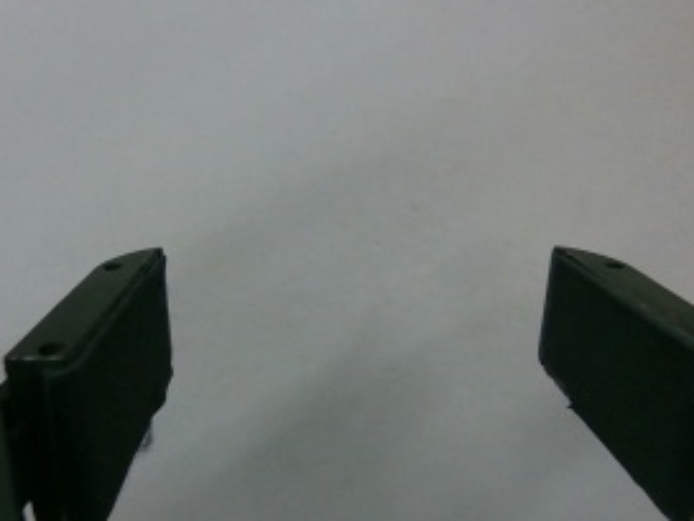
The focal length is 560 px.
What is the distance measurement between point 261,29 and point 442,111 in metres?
0.08

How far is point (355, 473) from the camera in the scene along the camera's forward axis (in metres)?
0.13

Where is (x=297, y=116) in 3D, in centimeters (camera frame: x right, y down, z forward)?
(-1.7, -4.8, 18.1)

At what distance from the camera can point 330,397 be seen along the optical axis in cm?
13.9

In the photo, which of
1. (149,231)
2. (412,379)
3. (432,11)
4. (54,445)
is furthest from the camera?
(432,11)

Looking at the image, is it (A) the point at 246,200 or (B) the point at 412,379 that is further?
(A) the point at 246,200

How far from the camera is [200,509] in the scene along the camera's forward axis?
5.10 inches

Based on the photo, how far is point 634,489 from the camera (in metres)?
0.13

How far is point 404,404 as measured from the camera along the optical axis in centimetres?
13.8

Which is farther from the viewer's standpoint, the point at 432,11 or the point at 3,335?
the point at 432,11

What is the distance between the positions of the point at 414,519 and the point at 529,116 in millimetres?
121

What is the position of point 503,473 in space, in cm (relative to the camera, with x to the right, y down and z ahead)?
(3.5, 4.8, 12.9)

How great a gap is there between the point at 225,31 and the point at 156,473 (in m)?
0.15

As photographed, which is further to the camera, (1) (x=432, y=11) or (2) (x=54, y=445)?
(1) (x=432, y=11)

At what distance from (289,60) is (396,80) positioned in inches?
1.54

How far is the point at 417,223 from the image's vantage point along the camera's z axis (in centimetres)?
16.0

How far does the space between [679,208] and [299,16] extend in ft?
0.46

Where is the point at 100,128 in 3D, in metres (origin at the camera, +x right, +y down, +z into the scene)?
(-0.085, -0.045, 0.184)

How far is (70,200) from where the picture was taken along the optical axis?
0.562 ft

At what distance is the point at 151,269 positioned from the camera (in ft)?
0.29

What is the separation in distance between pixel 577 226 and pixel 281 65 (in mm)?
111

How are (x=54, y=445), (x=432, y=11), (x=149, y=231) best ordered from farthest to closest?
(x=432, y=11)
(x=149, y=231)
(x=54, y=445)

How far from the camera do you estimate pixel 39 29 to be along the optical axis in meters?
0.21
